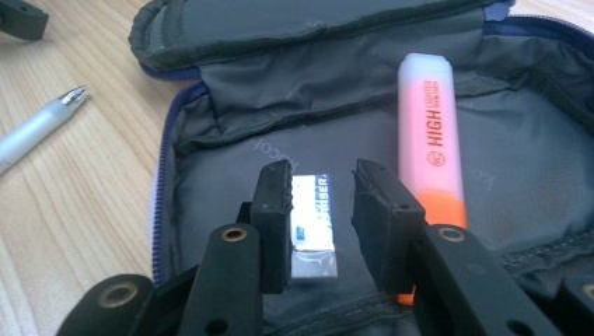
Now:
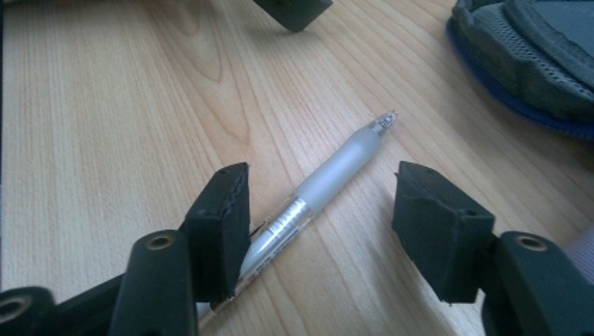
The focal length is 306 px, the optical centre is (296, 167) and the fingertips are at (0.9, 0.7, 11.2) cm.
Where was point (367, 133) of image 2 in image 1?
[59, 105]
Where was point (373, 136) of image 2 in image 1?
[62, 106]
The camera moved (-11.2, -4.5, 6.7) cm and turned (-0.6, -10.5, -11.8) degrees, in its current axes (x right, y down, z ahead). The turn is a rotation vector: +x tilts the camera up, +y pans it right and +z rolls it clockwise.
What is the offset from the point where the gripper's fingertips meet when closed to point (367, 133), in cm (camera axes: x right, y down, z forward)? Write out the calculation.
In image 1: (59, 105)
Lens distortion: small
Without the rotation = (59, 105) rotated by (0.6, 10.5, 11.8) degrees = (153, 72)
Disparity in x = 153 - 367 = -214 px
Pixels from centre = 153 - 296 = -143 px
Depth = (focal length * move right - pixels from centre * move ahead) / disparity = (306 * (-11.2) - (-143) * 6.7) / (-214) = (-3427.2 - (-958.1)) / (-214) = -2469.1 / (-214) = 11.5 cm
Right of the camera = (x - centre x) * depth / focal length = (367 - 296) * 11.5 / 306 = 2.7 cm
Down from the camera = (y - centre y) * depth / focal length = (133 - 167) * 11.5 / 306 = -1.3 cm
Offset = (right, down, depth) - fingertips = (2.7, -1.3, 11.5) - (0.9, 0.7, 11.2) = (1.8, -2.0, 0.3) cm
Would the fingertips close on that exact spot? maybe
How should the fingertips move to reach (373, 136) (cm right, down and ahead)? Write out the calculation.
In image 1: (62, 106)
Lens distortion: small
Without the rotation = (62, 106) rotated by (0.6, 10.5, 11.8) degrees = (155, 73)
Disparity in x = 155 - 373 = -218 px
Pixels from centre = 155 - 296 = -141 px
Depth = (focal length * move right - pixels from centre * move ahead) / disparity = (306 * (-11.2) - (-141) * 6.7) / (-218) = (-3427.2 - (-944.7)) / (-218) = -2482.5 / (-218) = 11.4 cm
Right of the camera = (x - centre x) * depth / focal length = (373 - 296) * 11.4 / 306 = 2.9 cm
Down from the camera = (y - centre y) * depth / focal length = (136 - 167) * 11.4 / 306 = -1.2 cm
Offset = (right, down, depth) - fingertips = (2.9, -1.2, 11.4) - (0.9, 0.7, 11.2) = (2.0, -1.9, 0.2) cm
Would the fingertips close on that exact spot? maybe
